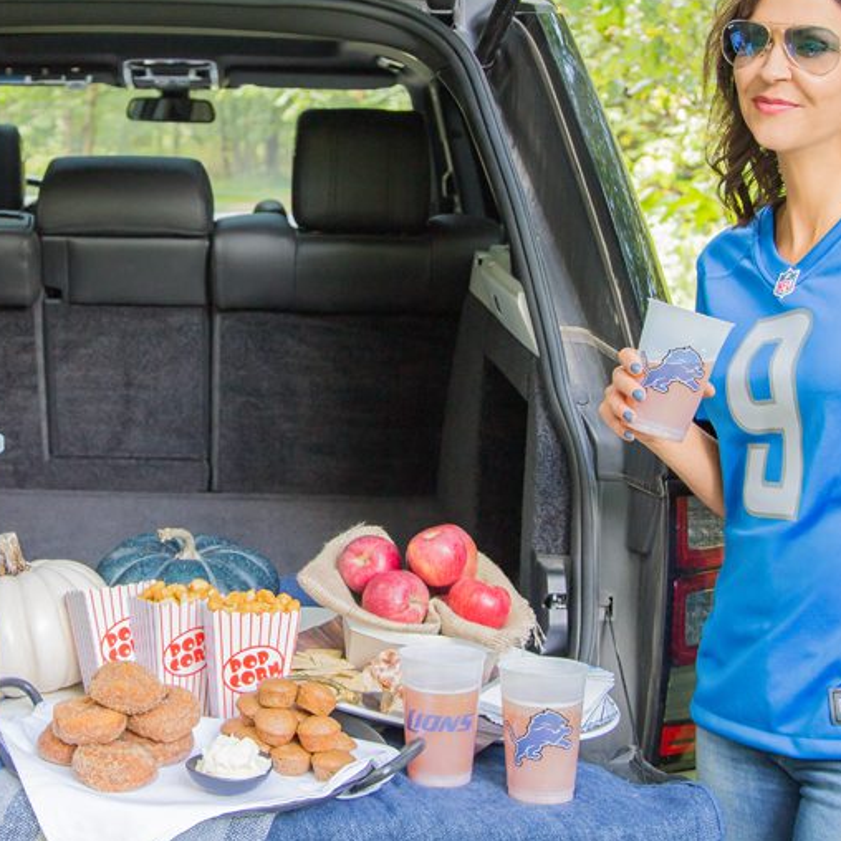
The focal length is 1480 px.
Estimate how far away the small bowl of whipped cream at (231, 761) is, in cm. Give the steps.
Edges: (202, 788), (258, 744)
True size: about 7.4 cm
Apparent size = sqrt((258 - 202)^2 + (788 - 744)^2) = 71 px
Depth = focal length * true size / apparent size = 1480 * 7.4 / 71 = 154.3 cm
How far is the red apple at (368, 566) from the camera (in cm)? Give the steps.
Edges: (341, 579), (396, 545)
True size: about 9.2 cm
Apparent size = sqrt((396 - 341)^2 + (579 - 545)^2) = 65 px
Depth = focal length * true size / apparent size = 1480 * 9.2 / 65 = 209.5 cm
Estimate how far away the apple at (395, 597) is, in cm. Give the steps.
Edges: (360, 596), (430, 596)
True size: about 9.5 cm
Apparent size = 430 - 360 = 70 px
Depth = focal length * true size / apparent size = 1480 * 9.5 / 70 = 200.9 cm
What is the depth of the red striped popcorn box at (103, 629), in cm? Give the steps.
Edges: (87, 587), (87, 686)
True size: about 12.3 cm
Apparent size = 686 - 587 = 99 px
Depth = focal length * true size / apparent size = 1480 * 12.3 / 99 = 183.9 cm
